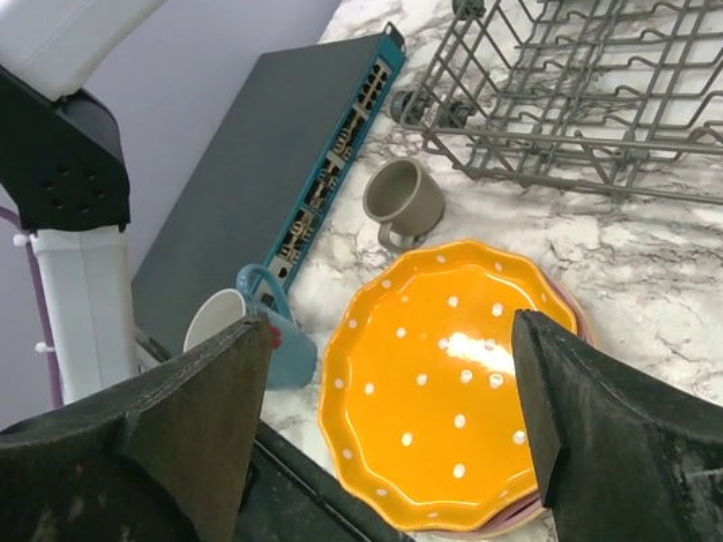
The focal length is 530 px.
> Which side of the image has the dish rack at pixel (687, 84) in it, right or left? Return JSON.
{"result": "right"}
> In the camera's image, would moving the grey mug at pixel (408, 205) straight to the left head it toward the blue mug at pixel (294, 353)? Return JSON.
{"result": "yes"}
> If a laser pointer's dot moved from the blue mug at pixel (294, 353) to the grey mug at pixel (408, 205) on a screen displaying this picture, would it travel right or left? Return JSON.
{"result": "right"}
